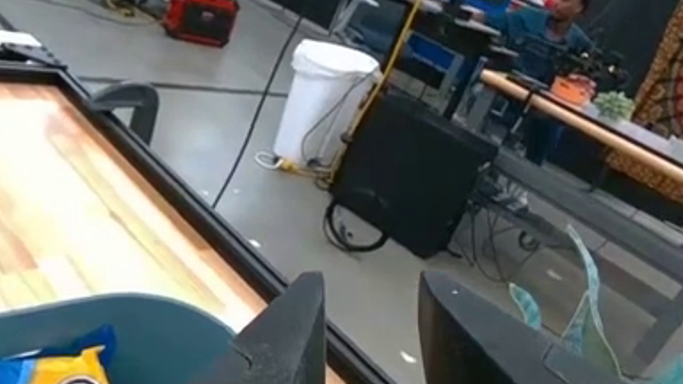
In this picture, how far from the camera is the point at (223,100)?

343.4 cm

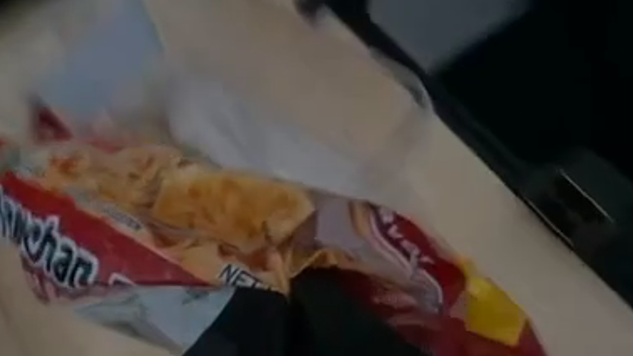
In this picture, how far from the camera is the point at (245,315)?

7.7 cm

